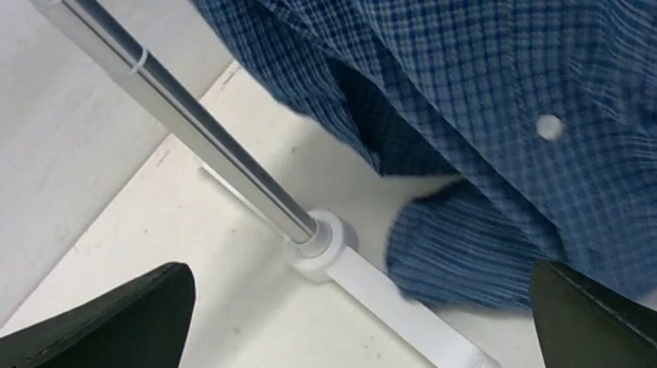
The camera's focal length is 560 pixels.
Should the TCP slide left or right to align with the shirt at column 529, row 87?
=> Right.
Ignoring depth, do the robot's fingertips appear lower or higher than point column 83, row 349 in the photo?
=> Higher.
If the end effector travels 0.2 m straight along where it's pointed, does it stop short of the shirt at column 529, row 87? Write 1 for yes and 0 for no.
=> 0
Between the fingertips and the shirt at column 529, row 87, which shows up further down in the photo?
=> The fingertips.
